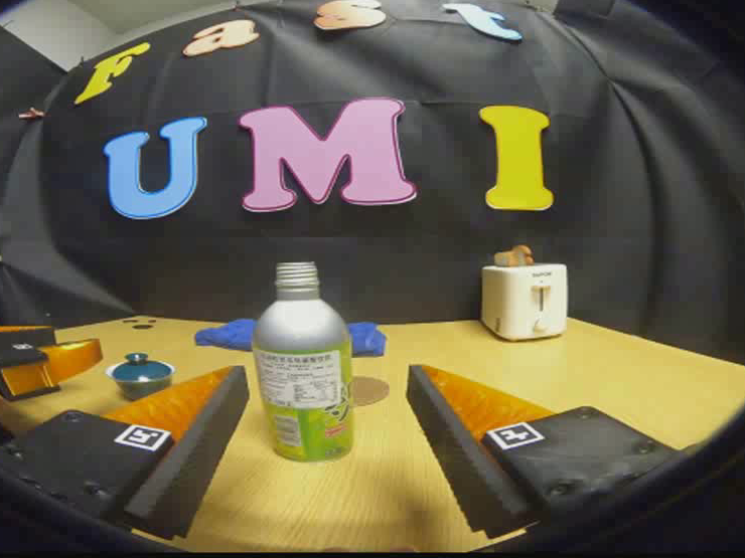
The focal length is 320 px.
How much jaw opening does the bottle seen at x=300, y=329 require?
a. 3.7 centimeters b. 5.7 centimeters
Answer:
b
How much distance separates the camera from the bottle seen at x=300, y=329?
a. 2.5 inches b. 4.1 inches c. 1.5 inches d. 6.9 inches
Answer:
d
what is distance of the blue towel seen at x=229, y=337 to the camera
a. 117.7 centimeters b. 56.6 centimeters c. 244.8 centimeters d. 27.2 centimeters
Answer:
b
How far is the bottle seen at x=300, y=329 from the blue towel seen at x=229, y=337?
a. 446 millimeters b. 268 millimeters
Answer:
a
